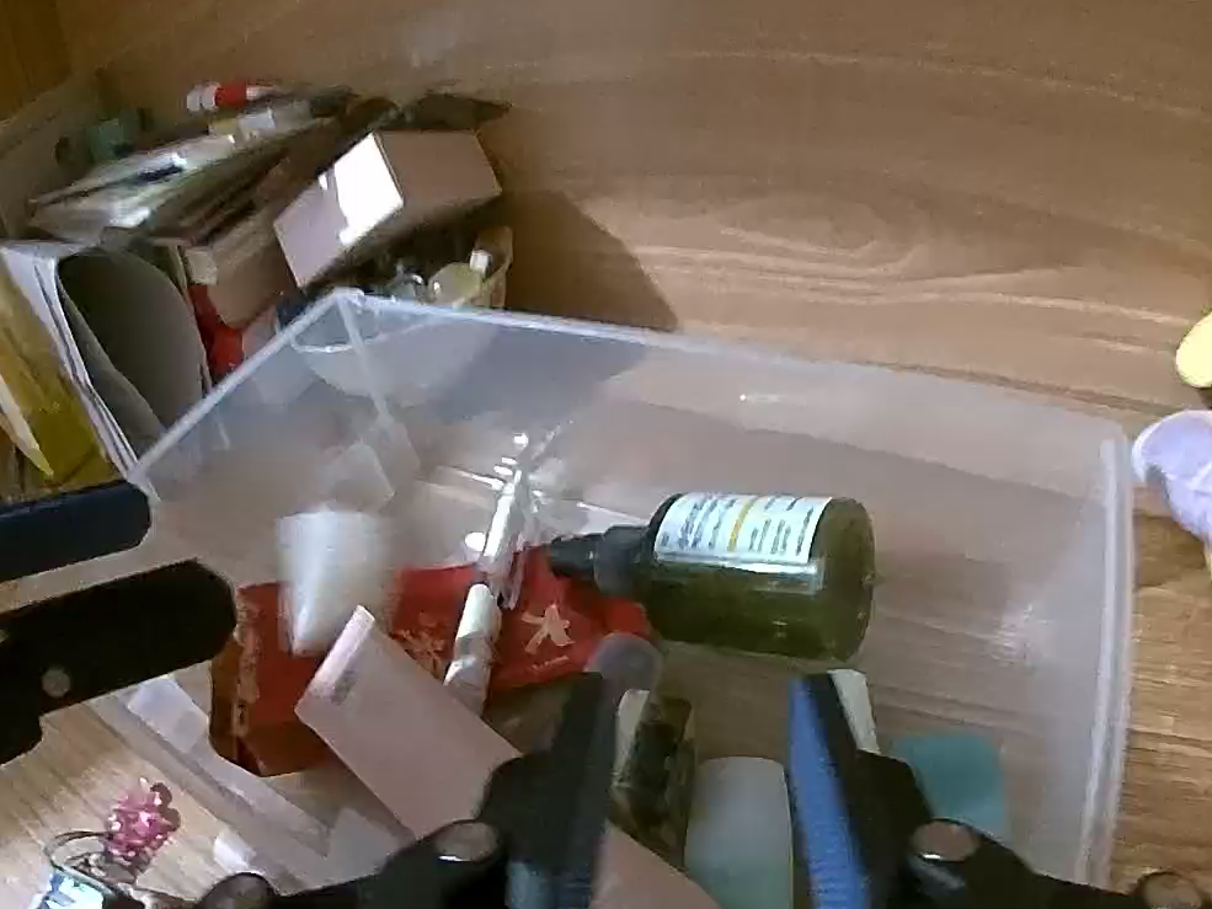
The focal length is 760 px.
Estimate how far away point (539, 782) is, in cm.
9.5
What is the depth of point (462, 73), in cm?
28.2
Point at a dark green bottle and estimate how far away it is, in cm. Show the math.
Location: (773, 575)
Edges: (707, 643), (714, 494)
Span in pixels = √((714 - 707)² + (643 - 494)²) = 149 px
True span ≈ 3.8 cm
Depth = focal length · true span / span in pixels = 760 · 3.8 / 149 = 19.4 cm
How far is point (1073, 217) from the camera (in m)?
0.24
